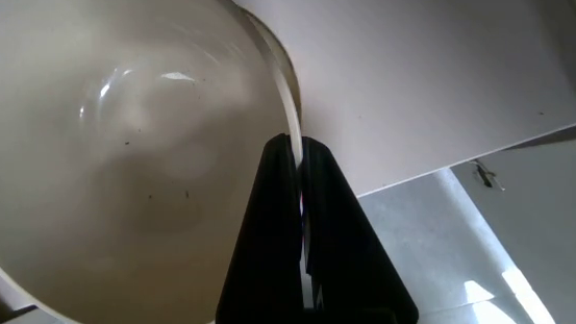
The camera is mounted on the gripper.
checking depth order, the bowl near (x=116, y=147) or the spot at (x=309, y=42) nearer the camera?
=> The bowl near (x=116, y=147).
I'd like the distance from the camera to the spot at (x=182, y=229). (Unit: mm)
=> 185 millimeters.
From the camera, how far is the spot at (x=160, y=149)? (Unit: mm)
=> 187 millimeters.
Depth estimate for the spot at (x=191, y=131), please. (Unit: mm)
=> 184 millimeters.
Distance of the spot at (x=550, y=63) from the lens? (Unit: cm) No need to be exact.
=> 19 centimeters.
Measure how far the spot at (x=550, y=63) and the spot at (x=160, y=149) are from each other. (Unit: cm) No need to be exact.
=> 21 centimeters.
